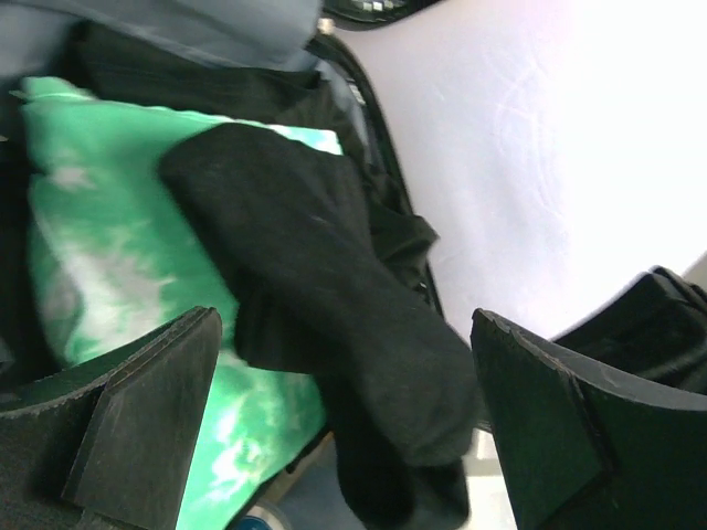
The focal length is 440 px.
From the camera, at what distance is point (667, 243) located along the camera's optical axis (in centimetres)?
42.3

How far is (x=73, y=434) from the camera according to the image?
2.81 inches

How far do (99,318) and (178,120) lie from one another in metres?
0.120

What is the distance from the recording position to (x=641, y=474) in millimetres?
64

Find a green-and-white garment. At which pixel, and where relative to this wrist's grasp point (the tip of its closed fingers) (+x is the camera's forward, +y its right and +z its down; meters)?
[112,220], offset (0.056, -0.112, -0.041)

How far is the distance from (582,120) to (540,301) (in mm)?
192

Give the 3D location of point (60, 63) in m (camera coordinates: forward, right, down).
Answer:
(0.228, -0.157, -0.109)

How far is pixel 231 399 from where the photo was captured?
0.756 feet

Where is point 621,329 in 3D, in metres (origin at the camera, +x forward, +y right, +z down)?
(0.211, 0.131, 0.031)

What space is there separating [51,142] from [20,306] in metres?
0.076

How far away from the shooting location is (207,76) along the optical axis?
0.291 meters

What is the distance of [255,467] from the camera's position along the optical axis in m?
0.246

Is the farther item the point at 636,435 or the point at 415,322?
the point at 415,322

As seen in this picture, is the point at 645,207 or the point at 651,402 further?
the point at 645,207

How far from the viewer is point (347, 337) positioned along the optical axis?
17.0 cm

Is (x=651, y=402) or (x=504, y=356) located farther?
(x=504, y=356)

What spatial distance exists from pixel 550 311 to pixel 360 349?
375mm

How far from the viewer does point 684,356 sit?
187 millimetres
